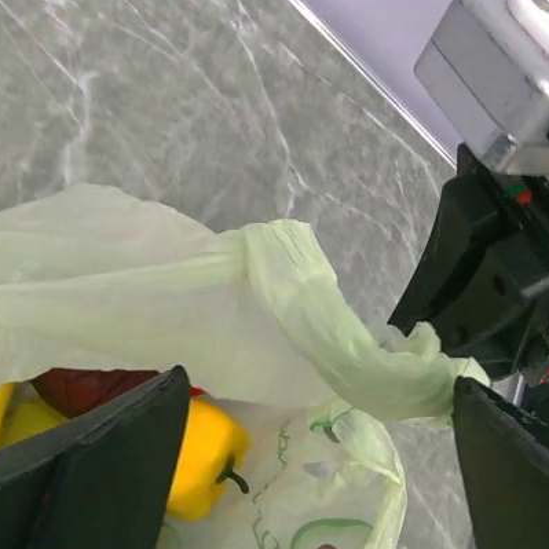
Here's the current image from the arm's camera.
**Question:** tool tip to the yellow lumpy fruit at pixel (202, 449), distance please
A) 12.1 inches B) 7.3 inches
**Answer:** B

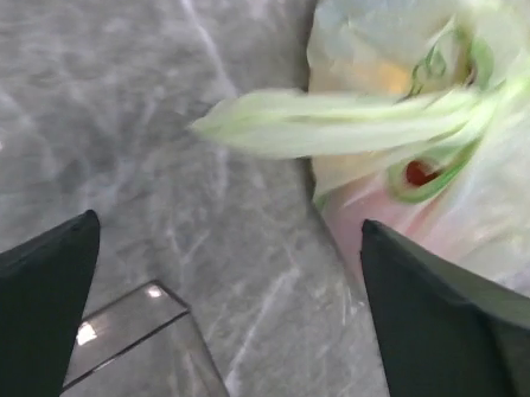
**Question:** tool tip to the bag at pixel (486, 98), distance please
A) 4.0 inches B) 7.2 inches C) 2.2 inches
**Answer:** B

